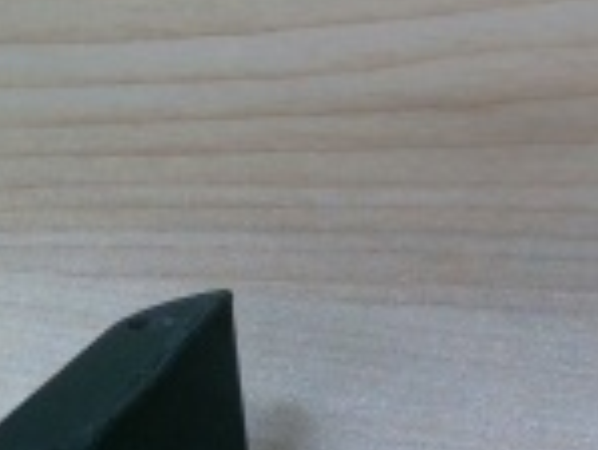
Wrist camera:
Input: Tell me the distance from the viewpoint to point column 146, row 202.
Output: 13.0 centimeters
Input: Looking at this photo, what's the depth of point column 190, row 102?
Output: 13.8 centimeters
Input: Guess how far point column 395, row 146 is from the lens.
Output: 12.7 centimeters
Input: depth of point column 371, row 126
Output: 12.9 centimeters
Input: Distance of point column 559, row 267 relative to point column 146, row 202?
Output: 5.8 centimeters
Input: Could you estimate how far point column 483, row 198 is from the camera?
Output: 11.9 centimeters
